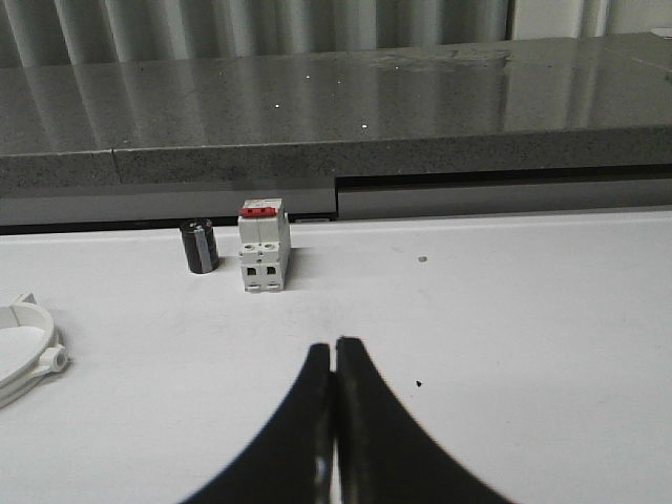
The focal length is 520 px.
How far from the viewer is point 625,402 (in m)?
0.330

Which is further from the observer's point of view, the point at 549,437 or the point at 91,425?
the point at 91,425

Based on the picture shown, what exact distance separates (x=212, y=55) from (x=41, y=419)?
910 mm

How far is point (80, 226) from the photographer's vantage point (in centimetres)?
60.5

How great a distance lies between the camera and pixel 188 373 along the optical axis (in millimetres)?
381

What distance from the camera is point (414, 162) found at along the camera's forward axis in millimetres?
532

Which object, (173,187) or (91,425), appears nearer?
(91,425)

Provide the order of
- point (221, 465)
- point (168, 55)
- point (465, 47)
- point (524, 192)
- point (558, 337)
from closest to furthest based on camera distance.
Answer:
point (221, 465) < point (558, 337) < point (524, 192) < point (465, 47) < point (168, 55)

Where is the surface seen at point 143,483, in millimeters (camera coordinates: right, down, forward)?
(-109, 141, 302)

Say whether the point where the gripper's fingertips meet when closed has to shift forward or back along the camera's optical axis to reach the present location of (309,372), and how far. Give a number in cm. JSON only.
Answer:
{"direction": "back", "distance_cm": 1.9}

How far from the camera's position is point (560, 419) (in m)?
0.322

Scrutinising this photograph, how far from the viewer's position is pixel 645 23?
3.422 feet

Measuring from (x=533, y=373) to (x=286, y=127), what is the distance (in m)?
0.365

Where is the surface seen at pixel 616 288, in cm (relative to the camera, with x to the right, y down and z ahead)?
(24.0, 4.1, 44.0)

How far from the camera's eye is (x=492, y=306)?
42.7cm

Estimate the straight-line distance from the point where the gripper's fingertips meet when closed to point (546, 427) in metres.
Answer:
0.251

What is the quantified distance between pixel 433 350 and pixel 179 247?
0.974ft

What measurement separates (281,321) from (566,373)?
0.215 meters

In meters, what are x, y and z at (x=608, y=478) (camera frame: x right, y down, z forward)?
(0.150, 0.130, 0.284)

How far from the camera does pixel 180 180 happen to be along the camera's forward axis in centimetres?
55.3

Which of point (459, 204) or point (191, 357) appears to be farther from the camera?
point (459, 204)

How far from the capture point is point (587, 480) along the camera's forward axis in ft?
0.933

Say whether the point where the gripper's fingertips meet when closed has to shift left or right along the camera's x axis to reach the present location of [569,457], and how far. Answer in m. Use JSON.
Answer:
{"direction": "right", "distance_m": 0.132}

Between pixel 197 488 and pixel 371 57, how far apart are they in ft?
2.739

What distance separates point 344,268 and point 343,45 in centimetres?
72.1

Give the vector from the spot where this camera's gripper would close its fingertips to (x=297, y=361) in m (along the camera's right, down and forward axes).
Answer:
(-0.029, 0.059, 0.267)

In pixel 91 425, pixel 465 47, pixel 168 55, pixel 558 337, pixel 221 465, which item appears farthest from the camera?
pixel 168 55
